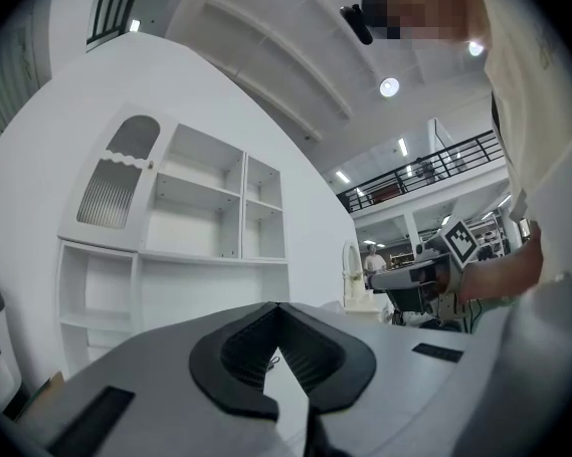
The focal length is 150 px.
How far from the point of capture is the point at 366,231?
5078 millimetres

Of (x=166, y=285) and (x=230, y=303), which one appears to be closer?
(x=166, y=285)

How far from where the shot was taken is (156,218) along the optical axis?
614mm

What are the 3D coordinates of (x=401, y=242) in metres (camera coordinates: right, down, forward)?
(4.915, 0.612, 5.605)

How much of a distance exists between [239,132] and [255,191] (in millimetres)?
613

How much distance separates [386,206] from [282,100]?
14.660ft

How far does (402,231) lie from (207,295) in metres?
6.503

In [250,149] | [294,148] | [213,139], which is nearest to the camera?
[213,139]

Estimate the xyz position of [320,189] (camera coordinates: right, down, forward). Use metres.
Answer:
(0.464, -0.529, 1.987)

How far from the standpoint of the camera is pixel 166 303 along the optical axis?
1.840 feet

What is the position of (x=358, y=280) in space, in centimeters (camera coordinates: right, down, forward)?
(93.4, 67.4, 180.8)

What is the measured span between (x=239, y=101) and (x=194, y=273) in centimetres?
173.6

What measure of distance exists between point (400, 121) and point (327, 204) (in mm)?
4947

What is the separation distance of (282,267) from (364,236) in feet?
18.297

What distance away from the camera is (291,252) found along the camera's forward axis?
1.228 metres

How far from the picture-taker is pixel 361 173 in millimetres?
5205

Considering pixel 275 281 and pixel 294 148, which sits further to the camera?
pixel 294 148

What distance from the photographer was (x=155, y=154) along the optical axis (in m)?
0.455

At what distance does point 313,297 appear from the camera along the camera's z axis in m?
1.291

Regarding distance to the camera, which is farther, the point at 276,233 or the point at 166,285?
the point at 276,233

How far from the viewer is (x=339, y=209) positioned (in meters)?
2.285

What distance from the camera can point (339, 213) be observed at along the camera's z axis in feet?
7.328

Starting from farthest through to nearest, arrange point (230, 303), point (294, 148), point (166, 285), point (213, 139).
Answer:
point (294, 148) > point (230, 303) > point (213, 139) > point (166, 285)
